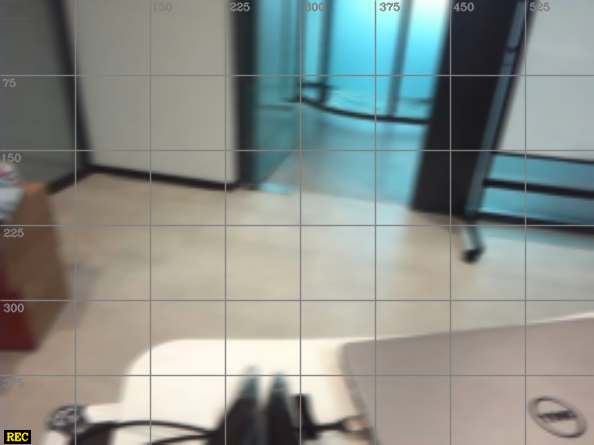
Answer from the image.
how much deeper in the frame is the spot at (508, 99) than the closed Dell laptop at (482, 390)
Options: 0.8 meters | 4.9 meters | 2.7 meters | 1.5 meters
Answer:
1.5 meters
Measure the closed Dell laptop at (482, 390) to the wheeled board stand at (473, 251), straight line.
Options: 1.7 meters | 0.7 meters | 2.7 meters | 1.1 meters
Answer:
1.7 meters
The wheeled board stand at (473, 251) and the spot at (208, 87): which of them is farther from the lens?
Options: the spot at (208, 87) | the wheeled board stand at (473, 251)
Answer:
the spot at (208, 87)
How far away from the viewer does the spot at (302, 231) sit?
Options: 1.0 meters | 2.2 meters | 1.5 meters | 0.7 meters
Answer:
2.2 meters
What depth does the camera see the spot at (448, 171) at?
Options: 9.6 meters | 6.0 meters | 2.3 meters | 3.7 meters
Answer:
2.3 meters
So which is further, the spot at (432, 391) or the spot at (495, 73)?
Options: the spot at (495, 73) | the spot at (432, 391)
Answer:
the spot at (495, 73)
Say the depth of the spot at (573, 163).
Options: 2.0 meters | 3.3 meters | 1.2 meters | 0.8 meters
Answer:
2.0 meters
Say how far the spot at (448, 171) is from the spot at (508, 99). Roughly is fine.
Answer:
0.5 meters.
